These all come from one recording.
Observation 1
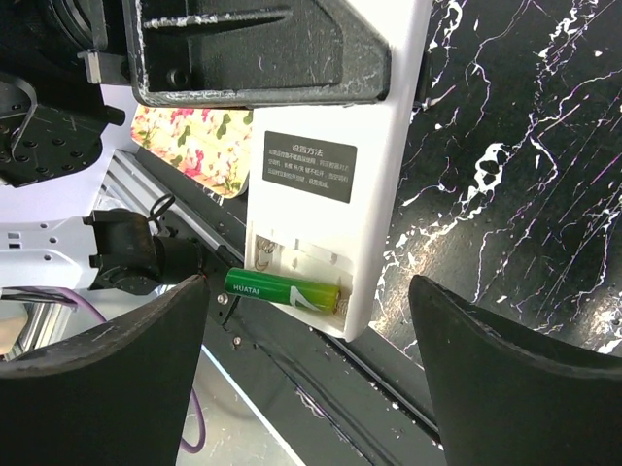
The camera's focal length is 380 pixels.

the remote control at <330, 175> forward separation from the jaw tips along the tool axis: 8 mm
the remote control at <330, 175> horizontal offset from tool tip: 7 mm right
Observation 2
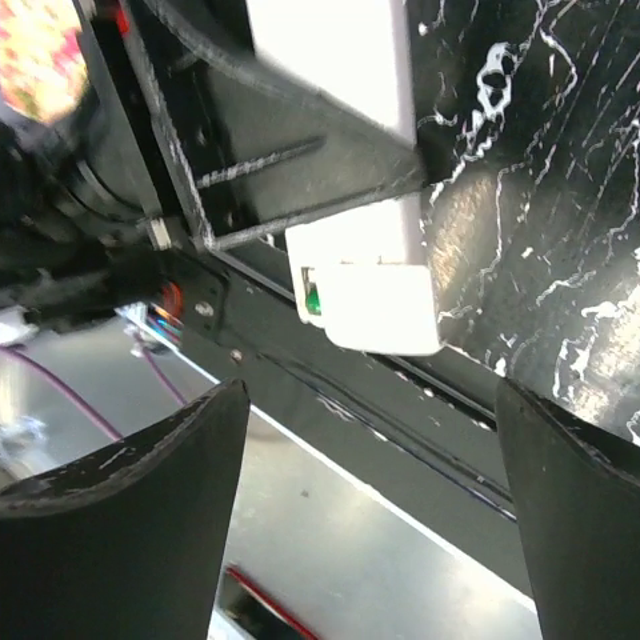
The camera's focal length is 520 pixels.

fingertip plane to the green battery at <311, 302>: 62 mm
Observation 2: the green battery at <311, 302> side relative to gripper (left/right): Left
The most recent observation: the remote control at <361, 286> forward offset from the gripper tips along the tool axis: 52 mm
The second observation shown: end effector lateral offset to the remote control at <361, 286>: 5 mm left
